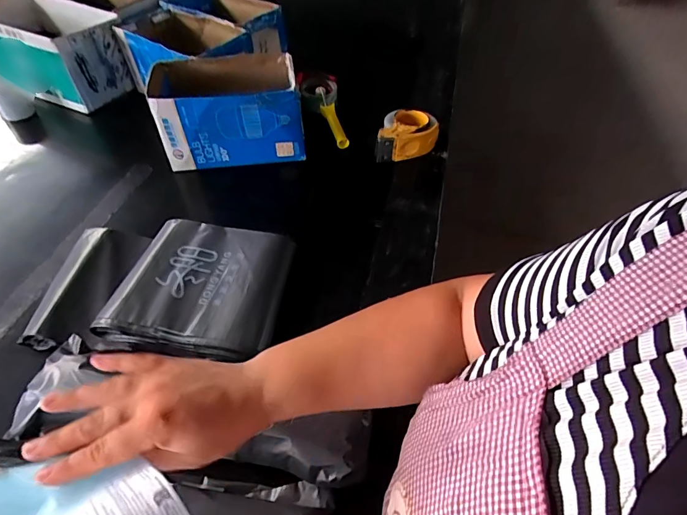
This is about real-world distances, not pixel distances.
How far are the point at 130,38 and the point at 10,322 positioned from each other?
63.0cm

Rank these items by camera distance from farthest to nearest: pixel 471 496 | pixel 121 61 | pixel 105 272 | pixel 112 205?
pixel 121 61 → pixel 112 205 → pixel 105 272 → pixel 471 496

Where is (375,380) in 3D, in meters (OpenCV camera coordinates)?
(0.029, 0.109, 0.370)

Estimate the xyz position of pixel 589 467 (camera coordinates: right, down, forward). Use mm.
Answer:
(118, 100, 190)

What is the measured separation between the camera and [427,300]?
0.40 m

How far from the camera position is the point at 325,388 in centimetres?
36.5

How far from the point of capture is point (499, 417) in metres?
0.25

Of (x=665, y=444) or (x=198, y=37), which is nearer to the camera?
(x=665, y=444)

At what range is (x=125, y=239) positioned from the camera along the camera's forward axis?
717mm

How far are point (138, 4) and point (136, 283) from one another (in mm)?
822

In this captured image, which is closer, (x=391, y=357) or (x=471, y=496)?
(x=471, y=496)

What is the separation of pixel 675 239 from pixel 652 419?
98mm

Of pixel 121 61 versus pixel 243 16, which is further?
pixel 243 16

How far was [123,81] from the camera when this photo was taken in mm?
1022

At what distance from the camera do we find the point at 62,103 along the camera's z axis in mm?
999

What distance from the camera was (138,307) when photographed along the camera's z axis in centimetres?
59.8

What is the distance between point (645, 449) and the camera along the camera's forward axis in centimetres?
17.5

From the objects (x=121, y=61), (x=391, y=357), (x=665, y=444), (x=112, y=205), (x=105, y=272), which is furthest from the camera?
(x=121, y=61)

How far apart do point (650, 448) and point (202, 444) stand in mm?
290

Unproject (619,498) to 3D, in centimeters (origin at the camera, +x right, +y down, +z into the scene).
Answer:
(12.1, 10.5, 17.3)

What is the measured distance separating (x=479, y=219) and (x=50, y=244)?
1587mm

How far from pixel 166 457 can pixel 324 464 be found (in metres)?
0.18

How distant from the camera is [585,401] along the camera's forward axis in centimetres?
20.8
